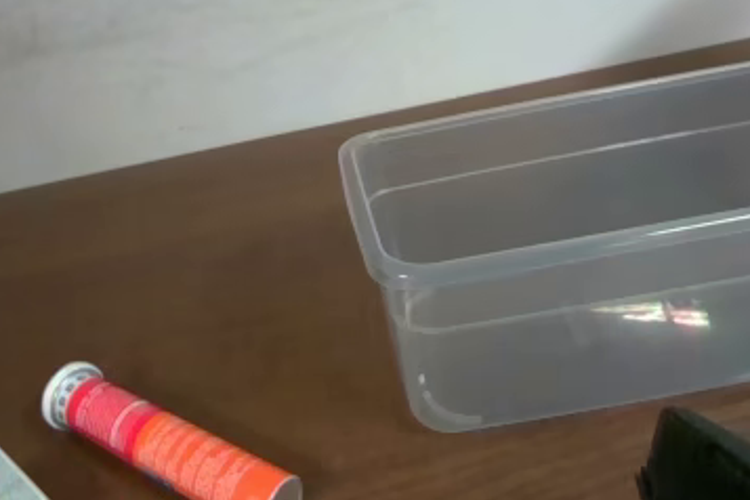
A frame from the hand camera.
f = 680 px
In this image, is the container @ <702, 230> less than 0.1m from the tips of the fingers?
no
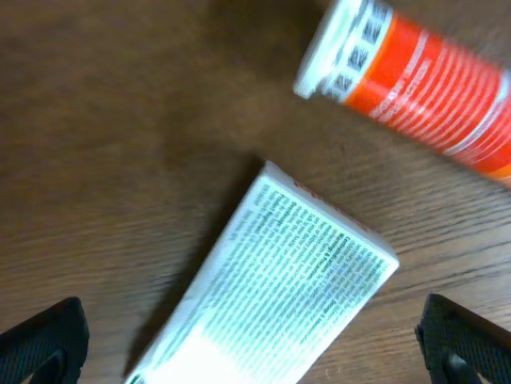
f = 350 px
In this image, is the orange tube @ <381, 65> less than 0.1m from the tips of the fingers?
yes
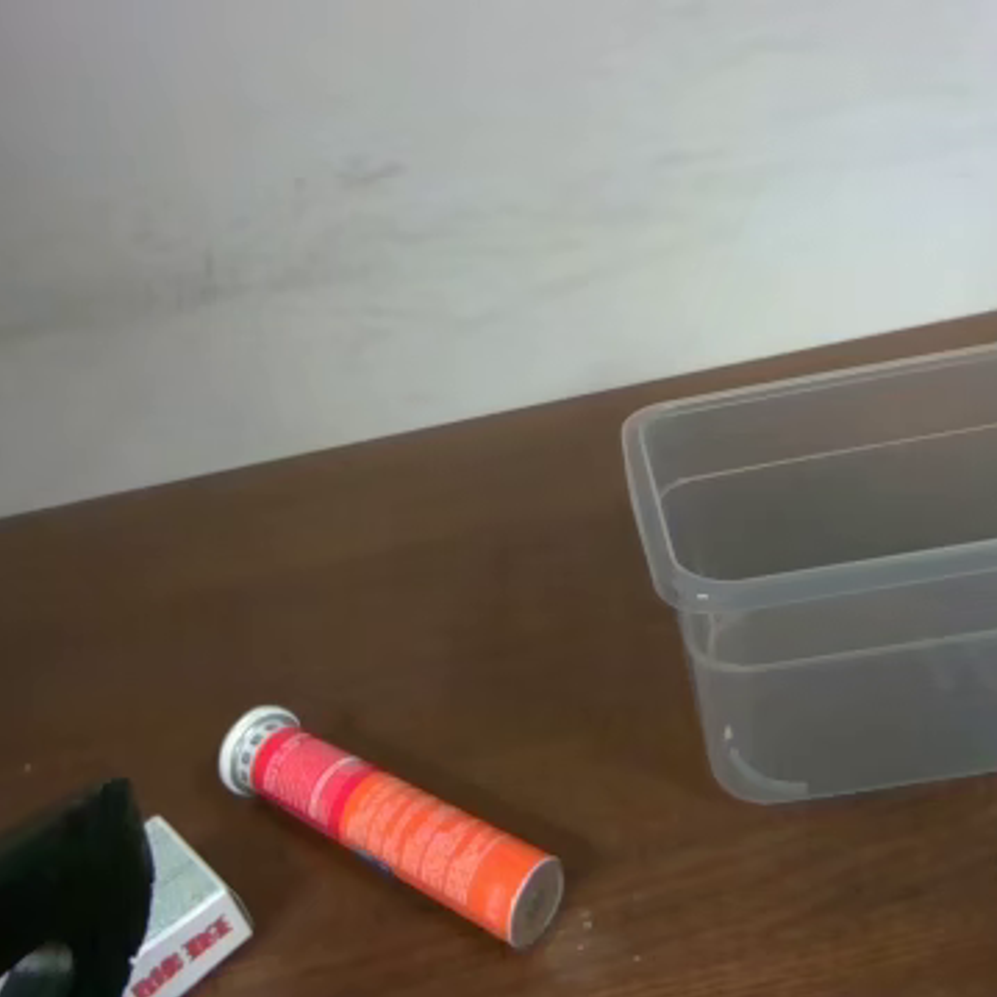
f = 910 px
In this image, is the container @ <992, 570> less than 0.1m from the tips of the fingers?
no
